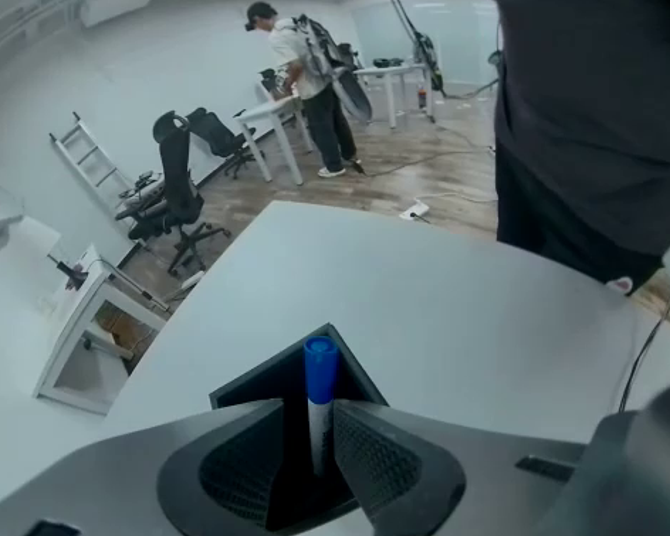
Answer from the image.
Do you think pixel <232, 194> or pixel <347, 298> is closer to the camera? Answer: pixel <347, 298>
How far does the camera sit from pixel <375, 160>? No need to be exact. Answer: approximately 6 ft
Pixel <185, 291> is how far from the camera? No need to be exact. Answer: approximately 5 ft
what is distance between pixel <232, 194> and pixel <185, 291>
No need to be exact. Answer: approximately 4 ft
